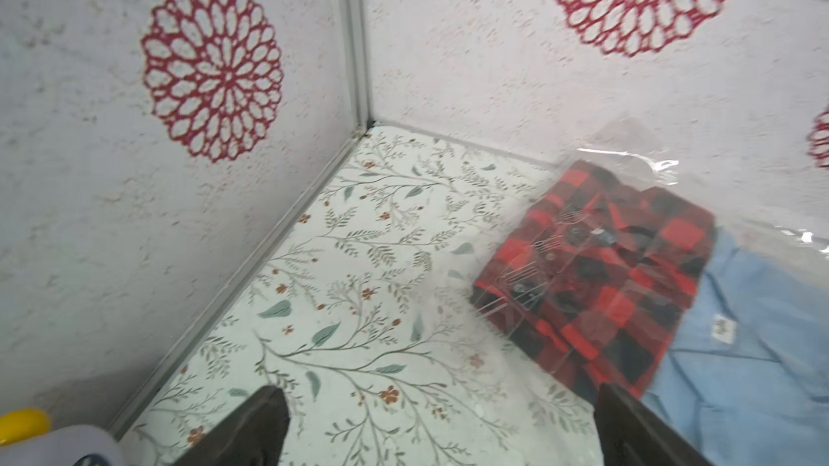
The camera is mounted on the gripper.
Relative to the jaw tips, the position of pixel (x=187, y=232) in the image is higher.
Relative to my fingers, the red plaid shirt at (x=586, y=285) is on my right.
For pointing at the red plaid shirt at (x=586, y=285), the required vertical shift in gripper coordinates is down.
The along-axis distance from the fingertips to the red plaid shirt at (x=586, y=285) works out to 23.6 centimeters.
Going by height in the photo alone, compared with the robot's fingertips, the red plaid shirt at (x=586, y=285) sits higher.
